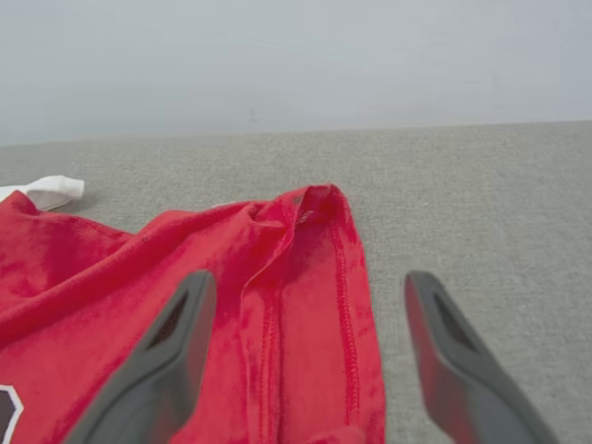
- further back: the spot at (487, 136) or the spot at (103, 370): The spot at (487, 136)
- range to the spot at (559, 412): 18.8 centimeters
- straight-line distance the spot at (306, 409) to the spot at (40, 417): 11.4 centimeters
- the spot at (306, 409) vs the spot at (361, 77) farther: The spot at (361, 77)
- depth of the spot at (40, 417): 20.3 centimeters
